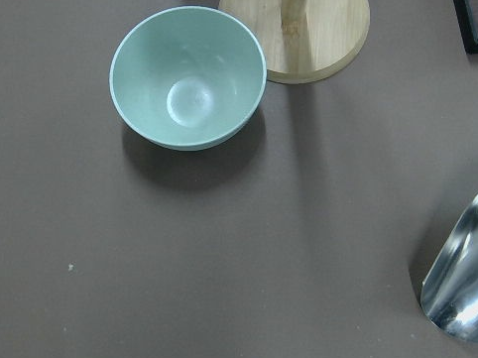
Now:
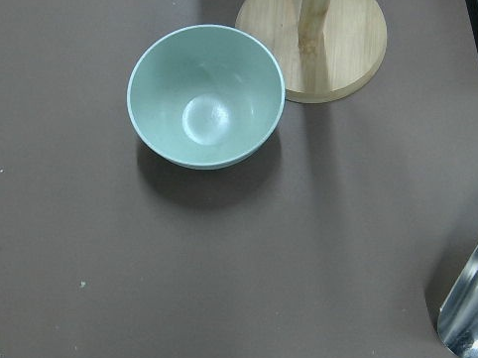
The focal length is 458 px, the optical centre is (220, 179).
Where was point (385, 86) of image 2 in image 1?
[368, 65]
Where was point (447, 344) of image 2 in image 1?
[431, 318]
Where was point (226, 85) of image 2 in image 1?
[210, 67]
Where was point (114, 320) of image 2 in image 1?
[102, 302]
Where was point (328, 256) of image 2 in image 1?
[313, 234]
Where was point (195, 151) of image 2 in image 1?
[180, 133]
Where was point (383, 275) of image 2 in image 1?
[367, 251]
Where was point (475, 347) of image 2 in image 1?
[458, 320]
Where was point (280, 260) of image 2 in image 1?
[265, 239]
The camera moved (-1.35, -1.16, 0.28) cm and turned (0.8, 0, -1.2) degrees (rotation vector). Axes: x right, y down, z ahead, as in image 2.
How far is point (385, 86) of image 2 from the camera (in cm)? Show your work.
In image 1: (368, 65)
Lens distortion: small
With the camera's turn undone = (368, 65) rotated by (-0.8, 0, 1.2) degrees = (370, 75)
Shift in x = 370 - 385 = -15 px
Pixels from centre = 370 - 220 = 150 px
Depth = (focal length · move right - pixels from centre · move ahead) / shift = (458 · (-1.35) - 150 · 0.28) / (-15) = (-618.3 - 42) / (-15) = -660.3 / (-15) = 44.0 cm
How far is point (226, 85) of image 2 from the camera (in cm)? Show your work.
In image 1: (210, 67)
Lens distortion: small
With the camera's turn undone = (210, 67) rotated by (-0.8, 0, 1.2) degrees = (212, 74)
Shift in x = 212 - 226 = -14 px
Pixels from centre = 212 - 220 = -8 px
Depth = (focal length · move right - pixels from centre · move ahead) / shift = (458 · (-1.35) - (-8) · 0.28) / (-14) = (-618.3 - (-2.24)) / (-14) = -616.06 / (-14) = 44.0 cm
